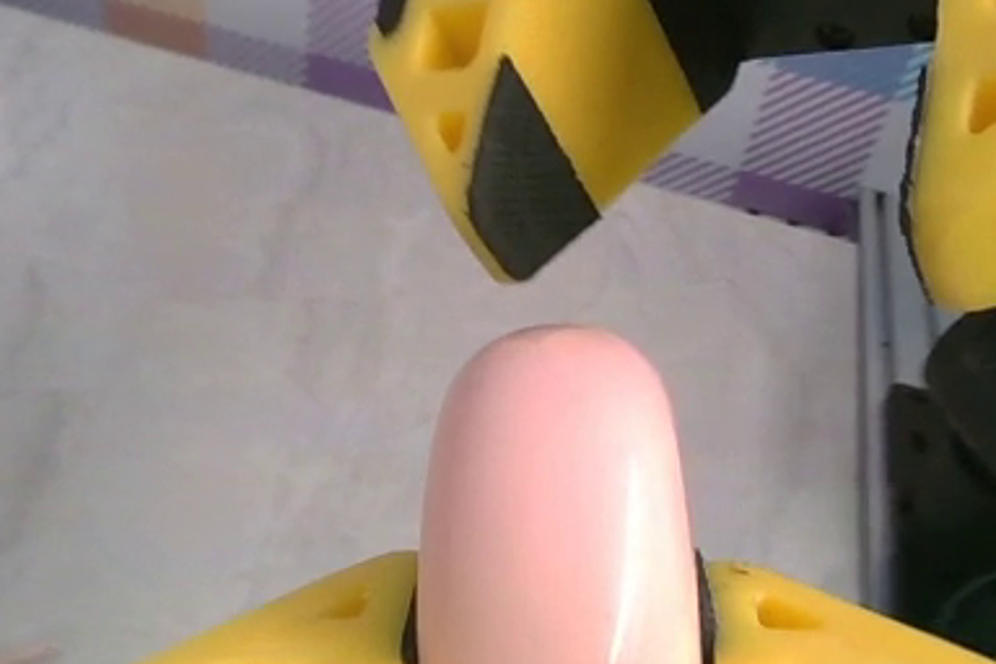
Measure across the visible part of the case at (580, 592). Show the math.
Physical span ≈ 1.9 cm
Endpoints: (418, 592), (699, 592)
Span in the image = 699 − 418 = 281 px
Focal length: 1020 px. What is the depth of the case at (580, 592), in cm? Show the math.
Depth = focal length × physical span ÷ span in the image = 1020 × 1.9 ÷ 281 = 6.9 cm
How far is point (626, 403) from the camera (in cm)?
7.2
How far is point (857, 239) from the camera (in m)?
0.716
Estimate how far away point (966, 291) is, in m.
0.095
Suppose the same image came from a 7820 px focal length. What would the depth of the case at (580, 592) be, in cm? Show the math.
Depth = focal length × physical span ÷ span in the image = 7820 × 1.9 ÷ 281 = 52.9 cm
